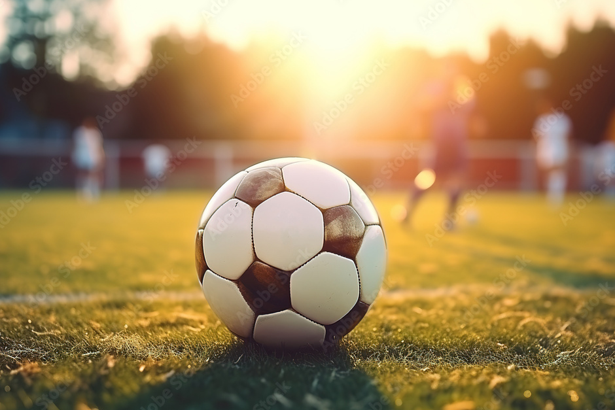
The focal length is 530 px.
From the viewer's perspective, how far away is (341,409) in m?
1.93

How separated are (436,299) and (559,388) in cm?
173

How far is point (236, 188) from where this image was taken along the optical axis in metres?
2.64

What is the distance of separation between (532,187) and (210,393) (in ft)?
76.2

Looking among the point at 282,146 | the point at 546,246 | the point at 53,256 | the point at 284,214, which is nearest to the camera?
the point at 284,214

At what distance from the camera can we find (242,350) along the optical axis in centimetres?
262

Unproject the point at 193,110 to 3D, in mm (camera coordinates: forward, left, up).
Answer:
(32216, 6914, 5746)

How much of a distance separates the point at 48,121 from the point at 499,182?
27228 mm

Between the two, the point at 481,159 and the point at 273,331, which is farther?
the point at 481,159

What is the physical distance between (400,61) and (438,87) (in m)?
26.3

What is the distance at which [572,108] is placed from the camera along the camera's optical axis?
3155cm

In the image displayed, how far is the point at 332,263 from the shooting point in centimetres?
244

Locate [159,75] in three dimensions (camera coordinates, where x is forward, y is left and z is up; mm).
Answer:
(32442, 9044, 7907)

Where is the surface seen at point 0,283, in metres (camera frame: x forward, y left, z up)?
(4.36, 2.51, -0.64)

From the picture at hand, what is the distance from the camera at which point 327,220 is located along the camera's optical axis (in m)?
2.49

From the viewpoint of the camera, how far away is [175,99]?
106ft

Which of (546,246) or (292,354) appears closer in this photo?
(292,354)

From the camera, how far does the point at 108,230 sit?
8512 mm

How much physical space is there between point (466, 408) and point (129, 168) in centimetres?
2466

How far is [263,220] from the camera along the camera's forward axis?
2.45 m

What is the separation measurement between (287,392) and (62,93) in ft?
117

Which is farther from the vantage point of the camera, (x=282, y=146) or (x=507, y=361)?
(x=282, y=146)

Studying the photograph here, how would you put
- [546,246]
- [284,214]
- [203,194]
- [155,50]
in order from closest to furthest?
[284,214], [546,246], [203,194], [155,50]
